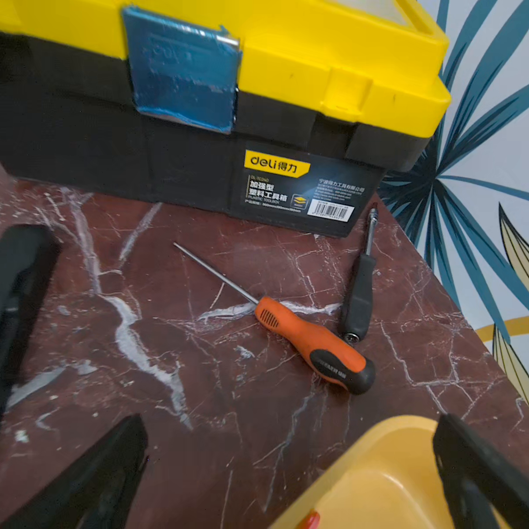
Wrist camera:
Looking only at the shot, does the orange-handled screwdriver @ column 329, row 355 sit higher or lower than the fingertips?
higher
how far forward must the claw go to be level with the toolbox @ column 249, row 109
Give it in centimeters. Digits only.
16.2
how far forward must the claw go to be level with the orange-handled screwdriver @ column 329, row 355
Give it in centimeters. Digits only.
10.2
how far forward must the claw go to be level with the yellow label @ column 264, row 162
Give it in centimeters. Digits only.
19.2
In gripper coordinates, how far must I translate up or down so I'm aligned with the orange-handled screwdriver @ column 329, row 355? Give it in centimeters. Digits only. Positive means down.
6.6
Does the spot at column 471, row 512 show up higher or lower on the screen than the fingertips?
lower
